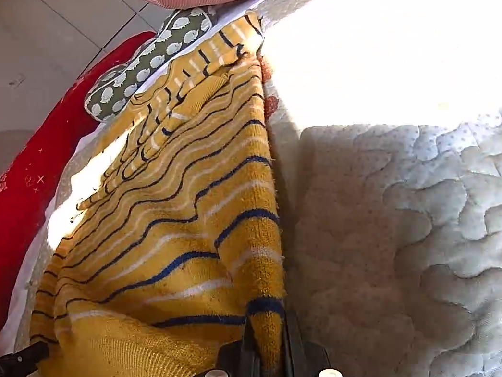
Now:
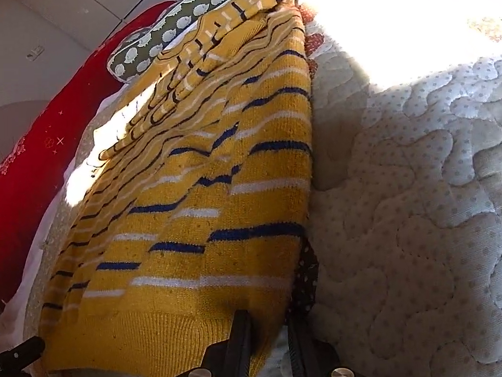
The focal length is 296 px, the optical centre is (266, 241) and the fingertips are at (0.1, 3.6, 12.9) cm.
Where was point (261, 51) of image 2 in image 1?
[222, 113]
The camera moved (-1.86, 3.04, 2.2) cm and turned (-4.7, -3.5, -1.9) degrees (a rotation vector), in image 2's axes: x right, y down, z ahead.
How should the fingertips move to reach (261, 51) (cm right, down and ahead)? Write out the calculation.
Match in image 1: (222, 113)
Lens distortion: too large to triangulate
Estimated depth ≈ 22.0 cm
Right of the camera ≈ -0.5 cm
Down from the camera ≈ -16.6 cm
From the fingertips = (right, down, depth) − fingertips = (-0.5, -16.6, 22.0) − (0.1, 3.6, 12.9) = (-0.6, -20.2, 9.1) cm
Between the fingers? no
